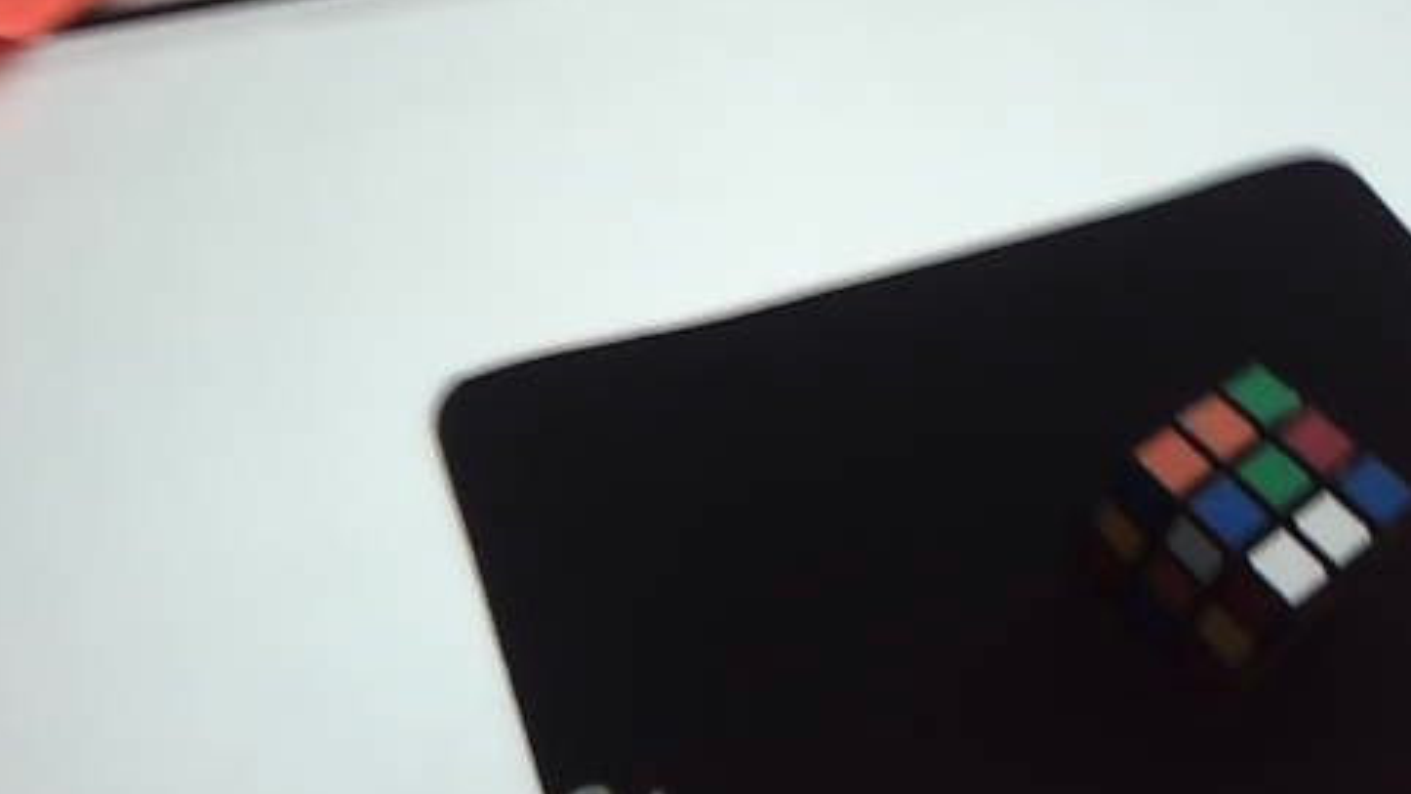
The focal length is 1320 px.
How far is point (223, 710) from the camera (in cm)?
36.1
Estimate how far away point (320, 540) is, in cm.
39.4
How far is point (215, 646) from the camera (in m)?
0.37
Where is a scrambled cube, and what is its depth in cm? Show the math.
Pixel: (1236, 522)
Endpoints: (1141, 616), (1334, 424)
Apparent size = √((1334 − 1141)² + (616 − 424)²) = 272 px
True size ≈ 7.6 cm
Depth = focal length × true size / apparent size = 1320 × 7.6 / 272 = 36.9 cm
